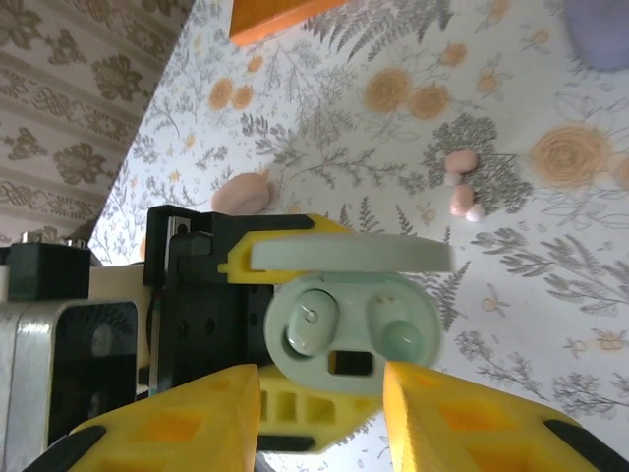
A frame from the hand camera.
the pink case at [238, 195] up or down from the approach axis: down
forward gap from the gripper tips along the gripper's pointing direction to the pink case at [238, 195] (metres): 0.26
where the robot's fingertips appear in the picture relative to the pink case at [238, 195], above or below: below
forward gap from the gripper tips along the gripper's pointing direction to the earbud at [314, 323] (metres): 0.03
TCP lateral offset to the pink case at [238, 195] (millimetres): 70 to the left
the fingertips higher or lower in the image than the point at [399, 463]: higher
